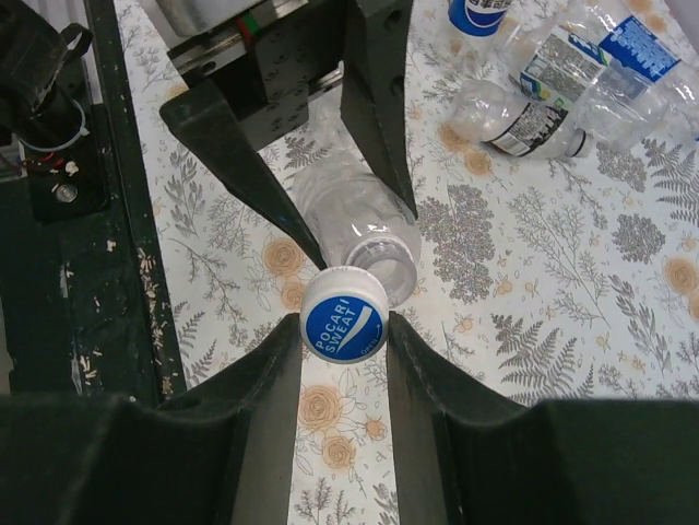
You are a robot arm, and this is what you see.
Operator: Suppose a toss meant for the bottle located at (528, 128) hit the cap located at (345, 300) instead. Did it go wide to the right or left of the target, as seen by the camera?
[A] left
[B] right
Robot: A
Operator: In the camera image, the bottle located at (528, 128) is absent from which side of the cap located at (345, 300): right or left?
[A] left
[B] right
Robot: A
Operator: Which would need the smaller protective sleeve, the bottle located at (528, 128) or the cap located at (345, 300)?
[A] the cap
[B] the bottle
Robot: A
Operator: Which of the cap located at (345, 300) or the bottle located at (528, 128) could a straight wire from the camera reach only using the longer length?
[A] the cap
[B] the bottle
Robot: B
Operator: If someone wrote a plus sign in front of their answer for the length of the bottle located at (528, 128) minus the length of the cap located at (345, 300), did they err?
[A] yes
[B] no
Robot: B
